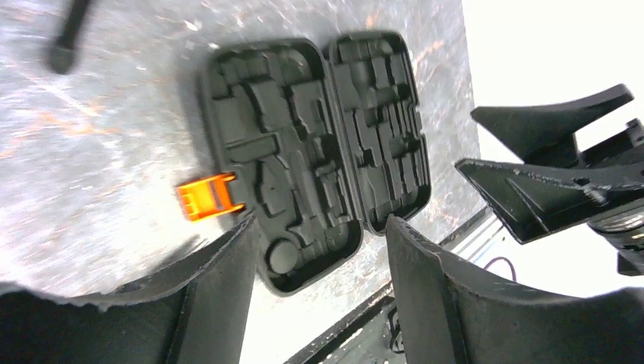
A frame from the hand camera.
- Does the straight-line distance between the gripper's fingertips and the small orange plastic latch exceed 93 mm? Yes or no?
= yes
- In the image, does the small orange plastic latch appear up or down from the case at (311, 117)?
= down
- In which horizontal direction in the image should the gripper be moved to increase its clearance from the case at (311, 117)?
= right
- After the gripper moves 160 mm in its pointing direction, are the fingertips beyond the point level with the case at (311, 117)? Yes or no?
= no
